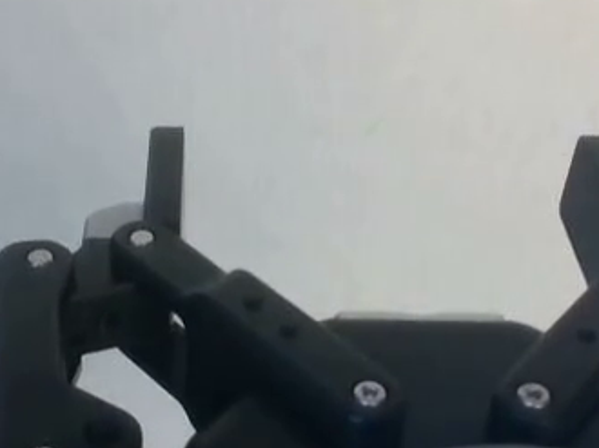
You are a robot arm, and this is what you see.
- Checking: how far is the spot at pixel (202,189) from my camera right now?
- 532 mm
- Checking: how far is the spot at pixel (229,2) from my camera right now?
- 476 mm
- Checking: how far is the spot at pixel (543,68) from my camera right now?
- 501 mm
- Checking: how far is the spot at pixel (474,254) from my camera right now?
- 563 mm
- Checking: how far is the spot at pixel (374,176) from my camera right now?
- 532 mm
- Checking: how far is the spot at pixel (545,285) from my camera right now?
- 578 mm
